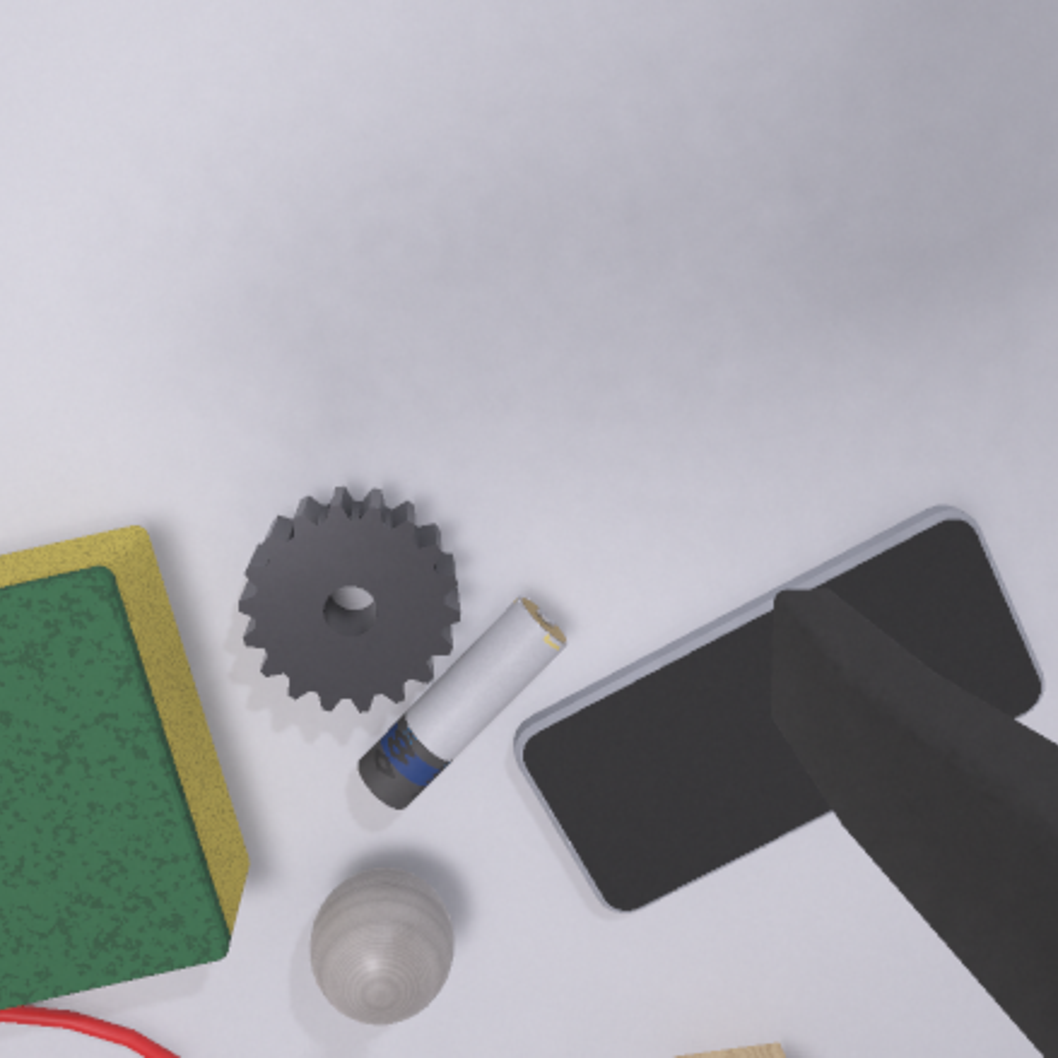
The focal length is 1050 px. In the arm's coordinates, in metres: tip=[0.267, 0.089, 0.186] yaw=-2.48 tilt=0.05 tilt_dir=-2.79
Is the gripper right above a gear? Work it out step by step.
Gear: pixel (336, 632)
Going straight down, the gripper lands at: (366, 418)
Error right in the picture ≈ -0.010 m
Error up in the picture ≈ -0.052 m
Picture right, in the arm's axes = (cos(yaw), sin(yaw)) = (cos(-2.48), sin(-2.48)) = (-0.789, -0.614)
Picture up, in the arm's axes = (-sin(yaw), cos(yaw)) = (0.614, -0.789)
Move = error right × picture right + error up × picture up = -0.010 × (-0.789, -0.614) + (-0.052) × (0.614, -0.789) = (-0.024, 0.047) m
Target = tip + move = (0.267, 0.089) + (-0.024, 0.047) = (0.243, 0.136) m
Distance to move = √((-0.024)² + 0.047²) = 0.053 m
Lined up (within 0.02 m)? 0.053 ≥ 0.02, so no
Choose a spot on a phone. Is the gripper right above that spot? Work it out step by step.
Phone: pixel (707, 741)
Going straight down, the gripper lands at: (366, 418)
Error right in the picture ≈ 0.089 m
Error up in the picture ≈ -0.095 m
Picture right, in the arm's axes = (cos(yaw), sin(yaw)) = (cos(-2.48), sin(-2.48)) = (-0.789, -0.614)
Picture up, in the arm's axes = (-sin(yaw), cos(yaw)) = (0.614, -0.789)
Move = error right × picture right + error up × picture up = 0.089 × (-0.789, -0.614) + (-0.095) × (0.614, -0.789) = (-0.129, 0.020) m
Target = tip + move = (0.267, 0.089) + (-0.129, 0.020) = (0.138, 0.109) m
Distance to move = √((-0.129)² + 0.020²) = 0.131 m
Lined up (within 0.02 m)? 0.131 ≥ 0.02, so no
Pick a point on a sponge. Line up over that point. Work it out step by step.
Sponge: pixel (46, 770)
Going straight down, the gripper lands at: (366, 418)
Error right in the picture ≈ -0.079 m
Error up in the picture ≈ -0.073 m
Picture right, in the arm's axes = (cos(yaw), sin(yaw)) = (cos(-2.48), sin(-2.48)) = (-0.789, -0.614)
Picture up, in the arm's axes = (-sin(yaw), cos(yaw)) = (0.614, -0.789)
Move = error right × picture right + error up × picture up = -0.079 × (-0.789, -0.614) + (-0.073) × (0.614, -0.789) = (0.018, 0.106) m
Target = tip + move = (0.267, 0.089) + (0.018, 0.106) = (0.285, 0.195) m
Distance to move = √(0.018² + 0.106²) = 0.108 m
Lined up before moving (within 0.02 m)? 0.108 ≥ 0.02, so no
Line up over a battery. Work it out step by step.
Battery: pixel (461, 704)
Going straight down, the gripper lands at: (366, 418)
Error right in the picture ≈ 0.021 m
Error up in the picture ≈ -0.074 m
Picture right, in the arm's axes = (cos(yaw), sin(yaw)) = (cos(-2.48), sin(-2.48)) = (-0.789, -0.614)
Picture up, in the arm's axes = (-sin(yaw), cos(yaw)) = (0.614, -0.789)
Move = error right × picture right + error up × picture up = 0.021 × (-0.789, -0.614) + (-0.074) × (0.614, -0.789) = (-0.062, 0.045) m
Target = tip + move = (0.267, 0.089) + (-0.062, 0.045) = (0.205, 0.134) m
Distance to move = √((-0.062)² + 0.045²) = 0.077 m
Lined up before moving (within 0.02 m)? 0.077 ≥ 0.02, so no
